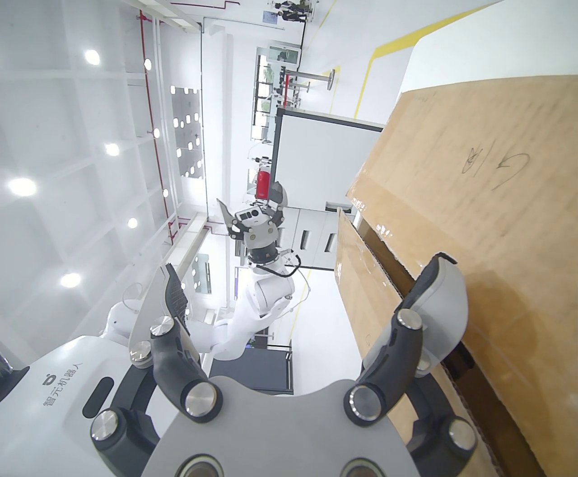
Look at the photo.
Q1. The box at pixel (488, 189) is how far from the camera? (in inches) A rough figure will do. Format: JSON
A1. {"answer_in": 5}

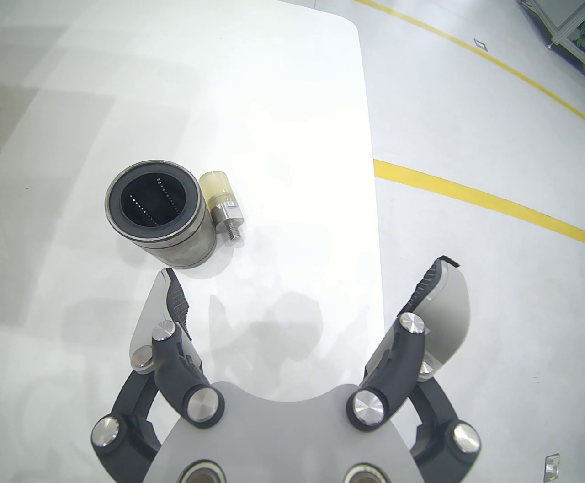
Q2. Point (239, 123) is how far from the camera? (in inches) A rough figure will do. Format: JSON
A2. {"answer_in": 9}

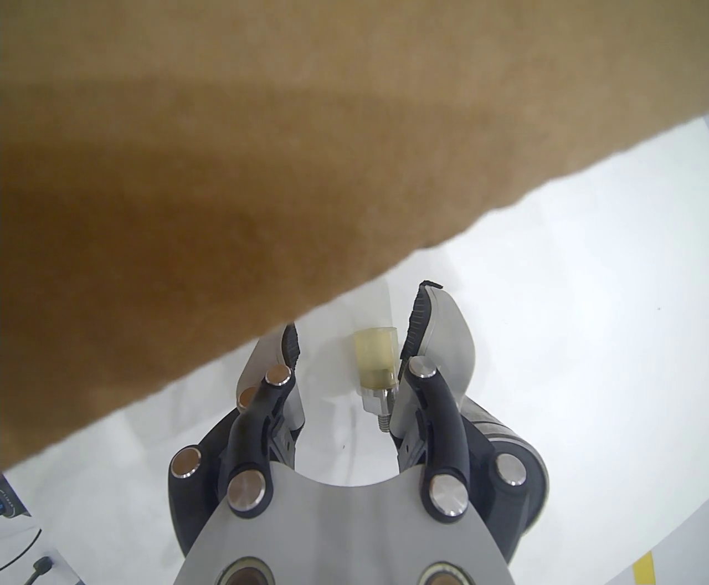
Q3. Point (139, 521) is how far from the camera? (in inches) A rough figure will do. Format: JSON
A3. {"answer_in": 7}

